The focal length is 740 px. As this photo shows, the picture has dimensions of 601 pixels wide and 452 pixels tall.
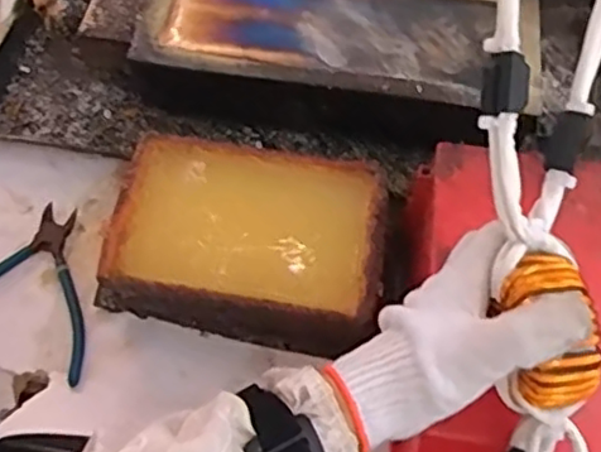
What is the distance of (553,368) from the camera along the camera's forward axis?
14.66 inches

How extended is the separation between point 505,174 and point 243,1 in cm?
35.9

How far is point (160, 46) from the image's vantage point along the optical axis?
612 millimetres

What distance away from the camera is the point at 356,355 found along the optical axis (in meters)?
0.410

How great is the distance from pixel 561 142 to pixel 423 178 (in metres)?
0.144

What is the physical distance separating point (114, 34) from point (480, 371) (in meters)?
0.443

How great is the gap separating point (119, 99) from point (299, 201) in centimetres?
23.2

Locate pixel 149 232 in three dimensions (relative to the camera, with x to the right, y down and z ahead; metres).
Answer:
(-0.114, 0.004, 0.560)

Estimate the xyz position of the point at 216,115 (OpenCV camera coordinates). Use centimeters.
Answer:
(-7.7, -10.3, 67.3)

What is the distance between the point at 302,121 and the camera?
64.4 cm

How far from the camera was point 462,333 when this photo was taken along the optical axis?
0.379 meters

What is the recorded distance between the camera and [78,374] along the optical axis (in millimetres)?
565

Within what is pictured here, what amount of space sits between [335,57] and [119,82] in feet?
0.756

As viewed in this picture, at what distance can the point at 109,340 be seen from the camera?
1.918ft

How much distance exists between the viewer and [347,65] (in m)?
0.607

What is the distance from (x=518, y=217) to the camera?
1.281 feet

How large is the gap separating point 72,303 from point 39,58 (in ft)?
0.872

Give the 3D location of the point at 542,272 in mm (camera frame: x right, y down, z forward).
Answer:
(124, 23, 385)
